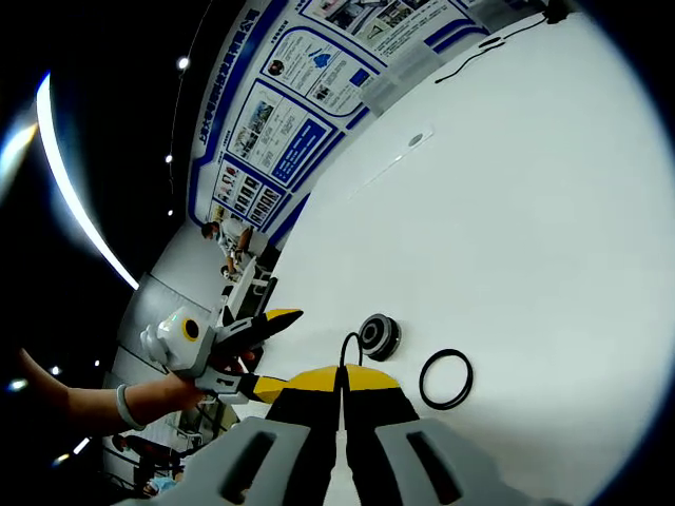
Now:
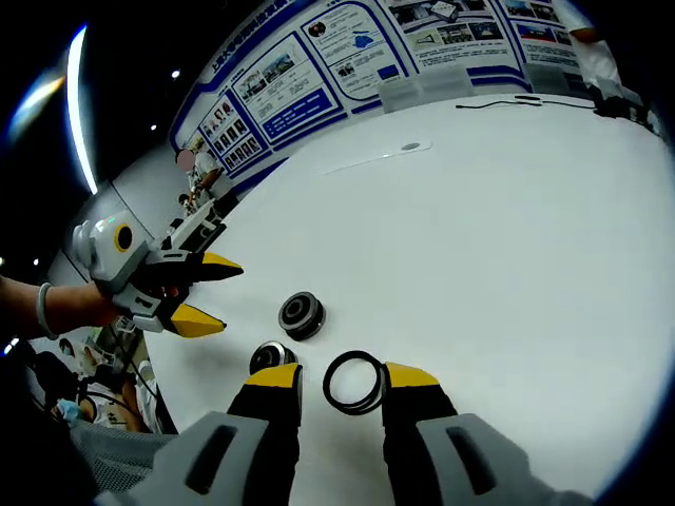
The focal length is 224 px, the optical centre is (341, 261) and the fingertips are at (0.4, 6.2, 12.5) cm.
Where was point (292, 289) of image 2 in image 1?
[361, 315]
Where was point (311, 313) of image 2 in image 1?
[387, 332]
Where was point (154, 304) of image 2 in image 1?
[235, 381]
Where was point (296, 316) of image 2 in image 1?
[374, 339]
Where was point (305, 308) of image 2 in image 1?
[380, 329]
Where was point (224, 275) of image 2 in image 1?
[288, 323]
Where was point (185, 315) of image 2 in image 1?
[266, 386]
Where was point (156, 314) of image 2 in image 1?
[239, 390]
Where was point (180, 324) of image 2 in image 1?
[264, 394]
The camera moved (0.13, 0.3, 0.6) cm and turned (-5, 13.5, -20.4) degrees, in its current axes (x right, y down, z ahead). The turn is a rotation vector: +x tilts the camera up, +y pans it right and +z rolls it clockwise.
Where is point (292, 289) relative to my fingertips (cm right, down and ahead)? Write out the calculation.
Same point in image 1: (361, 315)
Lens distortion: small
Without the rotation = (361, 315) rotated by (5, -13.5, 20.4) degrees = (292, 290)
Shift in y = 290 - 289 = 1 px, too small to triangulate
Depth by eye: about 25.2 cm
Right of the camera: about -5.6 cm
Down from the camera: about 3.3 cm
Offset = (right, down, depth) - fingertips = (-5.6, 3.3, 25.2) - (0.4, 6.2, 12.5) = (-6.0, -2.9, 12.7) cm
Between the fingers? no
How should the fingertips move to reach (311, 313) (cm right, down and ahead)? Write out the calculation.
Same point in image 1: (387, 332)
Lens distortion: small
Without the rotation = (387, 332) rotated by (5, -13.5, 20.4) degrees = (311, 313)
Shift in x = 311 - 311 = 0 px, too small to triangulate
Depth by eye: about 18.5 cm
Right of the camera: about -2.5 cm
Down from the camera: about 4.5 cm
Offset = (right, down, depth) - fingertips = (-2.5, 4.5, 18.5) - (0.4, 6.2, 12.5) = (-2.9, -1.7, 6.0) cm
Between the fingers? no
